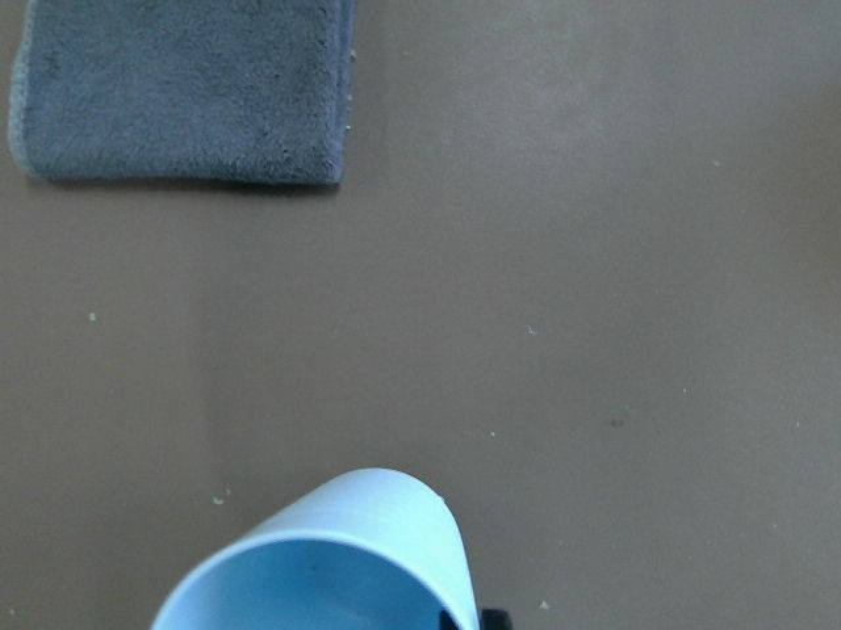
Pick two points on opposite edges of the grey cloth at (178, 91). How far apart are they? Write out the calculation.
Actual size ≈ 12.6 cm
Opposite edges: (12, 91), (347, 91)
Apparent size = 347 - 12 = 335 px
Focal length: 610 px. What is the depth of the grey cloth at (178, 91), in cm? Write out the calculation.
Distance = focal length · actual size / apparent size = 610 · 12.6 / 335 = 22.9 cm
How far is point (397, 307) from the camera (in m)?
0.227
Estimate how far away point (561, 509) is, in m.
0.218
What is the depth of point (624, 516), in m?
0.217
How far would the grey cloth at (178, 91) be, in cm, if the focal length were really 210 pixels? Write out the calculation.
Distance = focal length · actual size / apparent size = 210 · 12.6 / 335 = 7.9 cm
